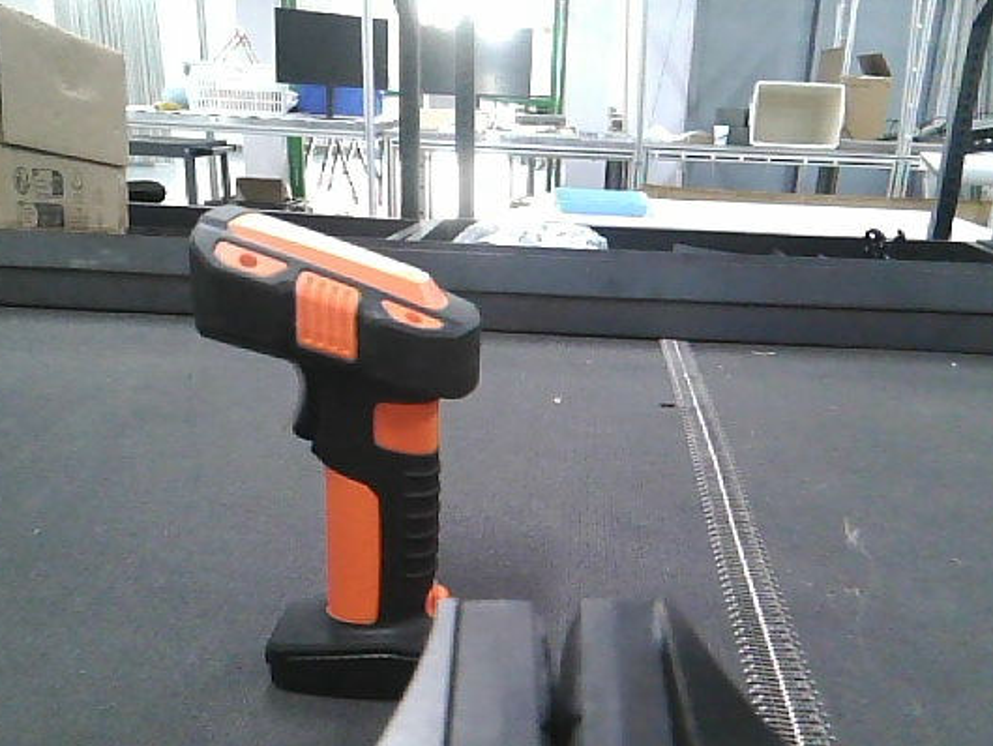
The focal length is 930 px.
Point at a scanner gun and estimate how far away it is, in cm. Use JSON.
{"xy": [360, 450], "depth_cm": 34.5}
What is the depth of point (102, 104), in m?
1.129
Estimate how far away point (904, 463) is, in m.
0.637
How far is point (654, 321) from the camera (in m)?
0.930
